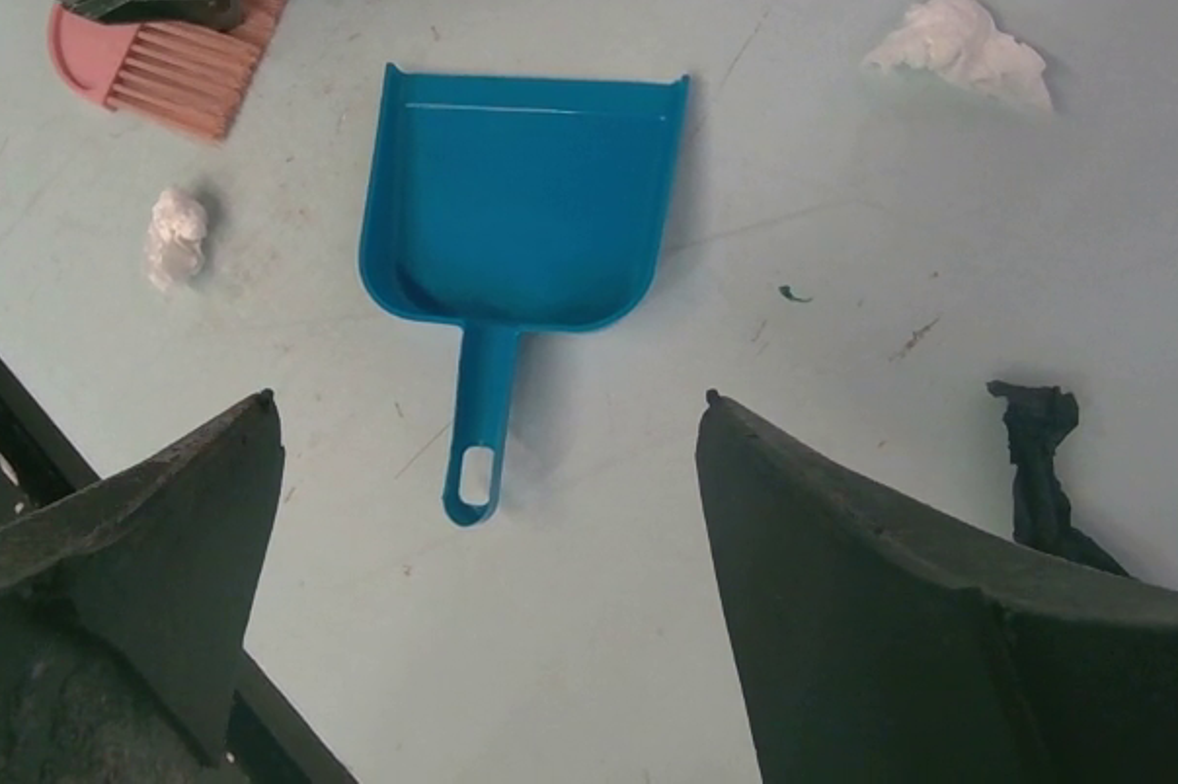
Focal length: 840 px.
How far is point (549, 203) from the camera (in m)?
0.343
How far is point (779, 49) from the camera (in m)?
0.337
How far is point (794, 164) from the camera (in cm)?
32.7
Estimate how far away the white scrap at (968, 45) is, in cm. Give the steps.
Physical span ≈ 3.1 cm
Endpoints: (958, 84), (979, 5)
Span in the image = √((979 − 958)² + (84 − 5)²) = 82 px
Distance from the camera = focal length × physical span ÷ span in the image = 840 × 3.1 ÷ 82 = 31.8 cm
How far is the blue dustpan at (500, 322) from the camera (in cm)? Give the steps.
Physical span ≈ 18.2 cm
Endpoints: (470, 522), (537, 81)
Span in the image = √((537 − 470)² + (522 − 81)²) = 446 px
Distance from the camera = focal length × physical span ÷ span in the image = 840 × 18.2 ÷ 446 = 34.3 cm
